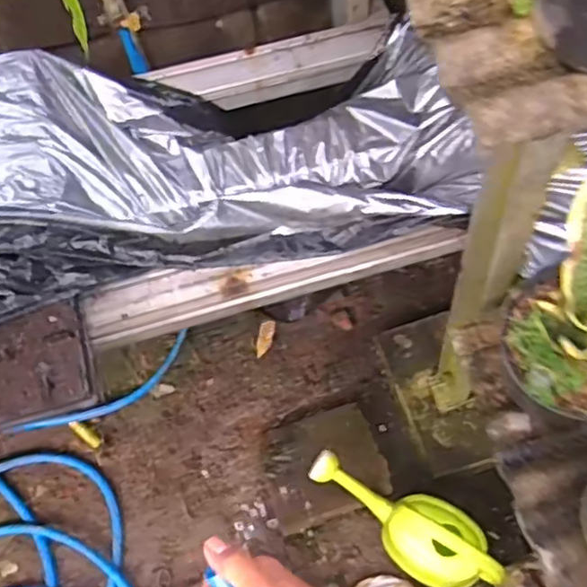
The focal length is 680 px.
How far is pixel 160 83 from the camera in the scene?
3.273 ft

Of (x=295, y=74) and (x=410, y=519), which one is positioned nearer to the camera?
(x=295, y=74)

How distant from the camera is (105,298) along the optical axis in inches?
34.37

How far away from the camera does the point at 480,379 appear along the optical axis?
2.630 ft

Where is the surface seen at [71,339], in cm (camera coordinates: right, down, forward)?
(-25.7, 5.6, 81.4)

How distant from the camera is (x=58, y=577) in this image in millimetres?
1368

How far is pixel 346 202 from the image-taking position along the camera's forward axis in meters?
0.838

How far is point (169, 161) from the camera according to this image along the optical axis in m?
0.938

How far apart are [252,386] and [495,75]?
3.429 feet

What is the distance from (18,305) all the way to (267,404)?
2.402 feet

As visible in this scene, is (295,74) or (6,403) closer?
(6,403)

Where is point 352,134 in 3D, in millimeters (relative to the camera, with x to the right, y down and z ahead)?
(84, -218, 935)

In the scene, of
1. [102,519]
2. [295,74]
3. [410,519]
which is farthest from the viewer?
[102,519]

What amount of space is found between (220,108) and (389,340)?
2.236 ft

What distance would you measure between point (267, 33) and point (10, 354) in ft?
2.285

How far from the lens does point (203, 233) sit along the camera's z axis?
846 millimetres

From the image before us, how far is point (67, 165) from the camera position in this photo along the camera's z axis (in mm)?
922

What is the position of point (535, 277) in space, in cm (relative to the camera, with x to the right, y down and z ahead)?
(26.5, -1.6, 71.9)

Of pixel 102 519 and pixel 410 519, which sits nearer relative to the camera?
pixel 410 519

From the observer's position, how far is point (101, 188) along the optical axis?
922 millimetres

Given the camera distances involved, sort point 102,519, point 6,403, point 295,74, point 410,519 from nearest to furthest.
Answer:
1. point 6,403
2. point 295,74
3. point 410,519
4. point 102,519

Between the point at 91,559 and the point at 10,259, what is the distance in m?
0.766

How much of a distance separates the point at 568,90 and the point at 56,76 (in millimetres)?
727
